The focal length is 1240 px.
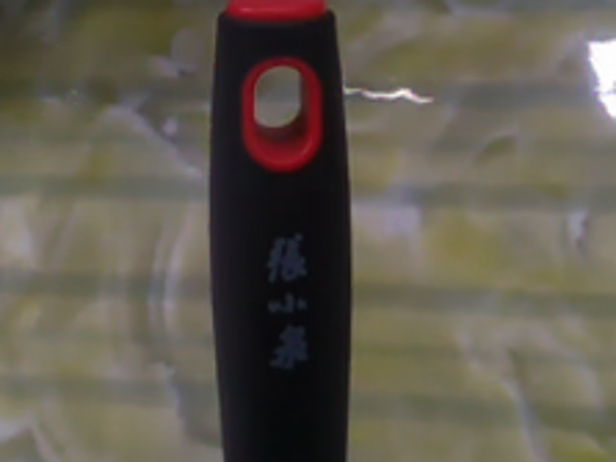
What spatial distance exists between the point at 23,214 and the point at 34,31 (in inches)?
3.07

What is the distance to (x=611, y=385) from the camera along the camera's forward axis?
444mm

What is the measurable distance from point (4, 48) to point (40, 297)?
10.8 cm

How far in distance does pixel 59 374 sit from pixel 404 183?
151 mm

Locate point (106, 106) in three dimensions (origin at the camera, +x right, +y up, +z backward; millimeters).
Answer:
(-82, 50, -504)

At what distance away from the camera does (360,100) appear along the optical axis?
48.5 cm

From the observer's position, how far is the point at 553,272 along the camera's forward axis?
1.500 feet

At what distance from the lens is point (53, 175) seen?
1.644 ft

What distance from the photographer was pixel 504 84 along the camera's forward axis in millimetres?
476

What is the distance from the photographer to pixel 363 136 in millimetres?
482

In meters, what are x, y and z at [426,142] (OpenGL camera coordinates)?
(0.046, 0.034, -0.477)

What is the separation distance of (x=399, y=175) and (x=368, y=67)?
4.6 centimetres

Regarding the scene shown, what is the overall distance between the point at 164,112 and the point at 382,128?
89mm

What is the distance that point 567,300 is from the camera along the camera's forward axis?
0.454 m

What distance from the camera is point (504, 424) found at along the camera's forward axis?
0.448 m

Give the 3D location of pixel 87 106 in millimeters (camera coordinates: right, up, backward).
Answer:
(-90, 51, -506)

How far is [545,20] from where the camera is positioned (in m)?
0.479
